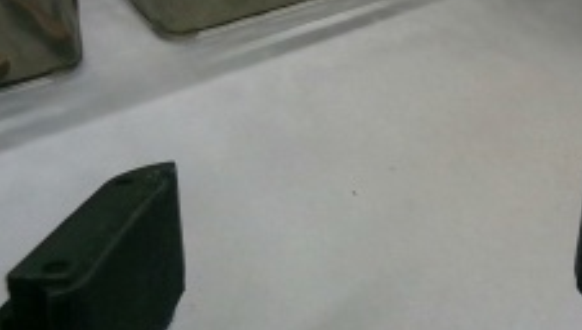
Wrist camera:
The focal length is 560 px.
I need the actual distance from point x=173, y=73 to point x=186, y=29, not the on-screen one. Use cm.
2.3 cm
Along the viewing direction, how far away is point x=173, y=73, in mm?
216 mm
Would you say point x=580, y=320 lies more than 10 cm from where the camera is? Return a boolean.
True
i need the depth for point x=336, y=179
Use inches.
7.7 in
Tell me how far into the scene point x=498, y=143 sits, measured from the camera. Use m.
0.223 m
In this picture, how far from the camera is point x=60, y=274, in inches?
2.6 in
